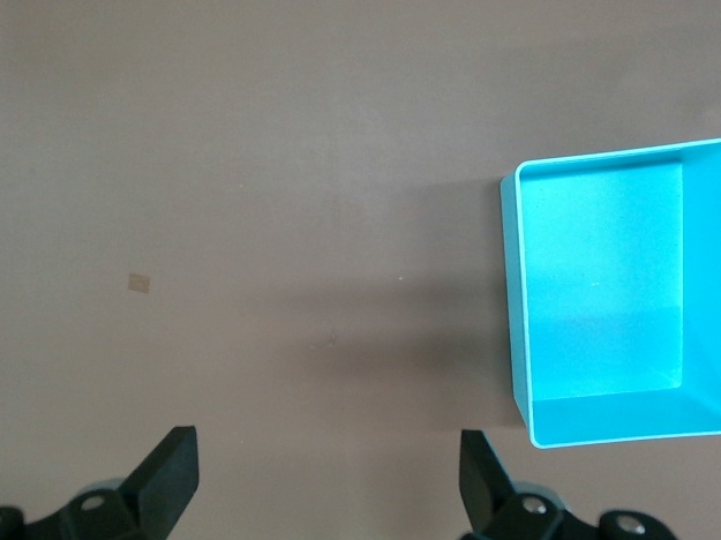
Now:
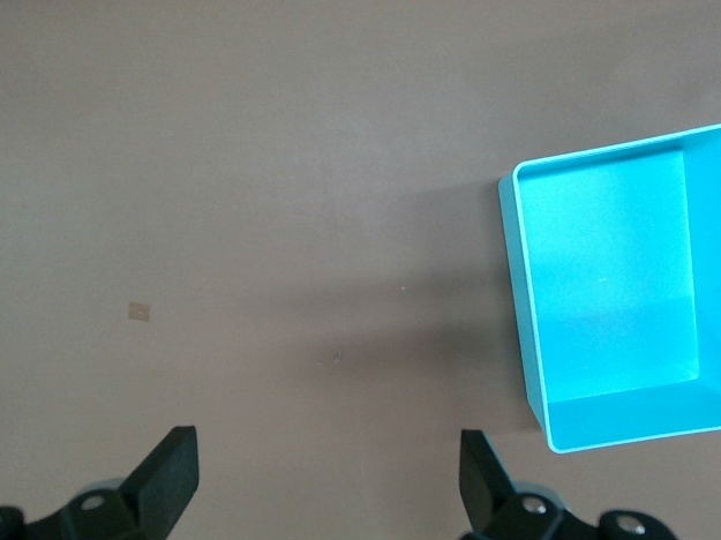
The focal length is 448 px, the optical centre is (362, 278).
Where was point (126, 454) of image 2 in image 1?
[116, 422]
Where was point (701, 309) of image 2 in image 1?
[689, 320]
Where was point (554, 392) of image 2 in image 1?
[539, 391]
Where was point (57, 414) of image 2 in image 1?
[50, 379]
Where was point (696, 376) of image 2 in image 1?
[678, 385]
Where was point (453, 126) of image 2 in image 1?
[461, 123]
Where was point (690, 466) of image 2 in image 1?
[666, 472]
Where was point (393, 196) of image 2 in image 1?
[397, 187]
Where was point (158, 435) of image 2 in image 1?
[149, 406]
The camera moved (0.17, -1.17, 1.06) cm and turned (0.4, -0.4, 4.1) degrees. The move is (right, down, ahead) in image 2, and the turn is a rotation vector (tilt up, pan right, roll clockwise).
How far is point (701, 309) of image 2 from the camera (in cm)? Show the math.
Same point in image 1: (689, 320)
Lens distortion: small
With the camera's turn undone = (689, 320) rotated by (-0.4, 0.4, -4.1) degrees = (696, 300)
Shift in y = 300 - 309 = -9 px, too small to triangulate
Depth ≈ 55.1 cm
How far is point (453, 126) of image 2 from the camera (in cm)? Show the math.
Same point in image 1: (461, 123)
Lens distortion: small
With the camera's turn undone = (461, 123) rotated by (-0.4, 0.4, -4.1) degrees = (453, 119)
Shift in y = 119 - 126 = -7 px, too small to triangulate
Depth ≈ 53.7 cm
